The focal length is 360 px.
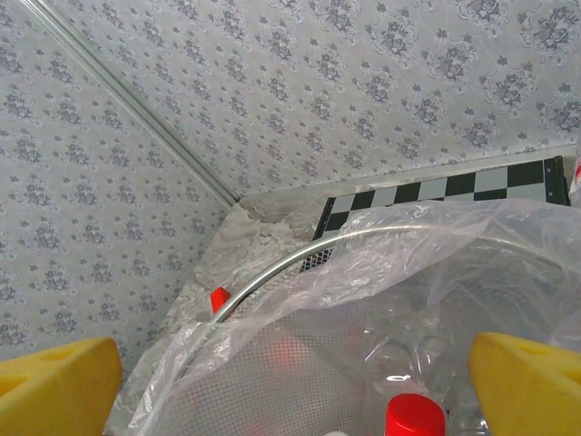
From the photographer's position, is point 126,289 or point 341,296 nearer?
point 341,296

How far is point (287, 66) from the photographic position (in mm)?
602

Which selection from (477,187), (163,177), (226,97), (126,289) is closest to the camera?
(477,187)

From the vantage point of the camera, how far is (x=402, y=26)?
47.6 centimetres

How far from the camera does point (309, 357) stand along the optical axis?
235 mm

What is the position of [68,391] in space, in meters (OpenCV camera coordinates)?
(-0.047, 0.036, 0.074)

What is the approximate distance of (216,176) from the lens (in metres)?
0.974

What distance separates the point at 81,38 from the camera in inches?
29.21

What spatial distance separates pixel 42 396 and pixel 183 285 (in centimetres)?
88.9

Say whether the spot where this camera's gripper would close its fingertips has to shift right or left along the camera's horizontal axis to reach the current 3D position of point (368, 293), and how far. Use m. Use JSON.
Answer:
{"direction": "right", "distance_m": 0.043}

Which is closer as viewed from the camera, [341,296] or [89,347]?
[89,347]

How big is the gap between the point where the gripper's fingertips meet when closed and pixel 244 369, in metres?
0.152

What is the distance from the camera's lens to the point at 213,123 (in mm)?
806

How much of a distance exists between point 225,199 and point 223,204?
0.018 m

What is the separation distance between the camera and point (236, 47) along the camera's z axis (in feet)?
2.005

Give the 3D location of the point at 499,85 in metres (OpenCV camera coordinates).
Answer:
(0.287, -0.183, 0.485)

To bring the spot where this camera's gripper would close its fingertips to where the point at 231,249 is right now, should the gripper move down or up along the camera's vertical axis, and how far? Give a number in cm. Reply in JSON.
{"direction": "down", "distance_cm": 3.7}

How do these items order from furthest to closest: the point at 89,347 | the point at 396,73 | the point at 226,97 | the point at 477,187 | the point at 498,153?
the point at 226,97
the point at 498,153
the point at 396,73
the point at 477,187
the point at 89,347

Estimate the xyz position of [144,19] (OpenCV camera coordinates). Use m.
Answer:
(-0.269, -0.364, 0.642)

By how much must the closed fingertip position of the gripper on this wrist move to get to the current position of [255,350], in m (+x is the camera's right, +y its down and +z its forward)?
(-0.025, 0.050, 0.137)

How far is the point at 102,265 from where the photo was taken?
0.771 metres

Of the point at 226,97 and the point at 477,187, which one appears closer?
the point at 477,187

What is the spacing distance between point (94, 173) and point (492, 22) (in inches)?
30.40

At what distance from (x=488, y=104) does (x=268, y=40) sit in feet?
1.163

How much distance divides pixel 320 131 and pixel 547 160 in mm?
378

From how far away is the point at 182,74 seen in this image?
71.5 cm

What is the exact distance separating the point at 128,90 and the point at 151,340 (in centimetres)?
58.9
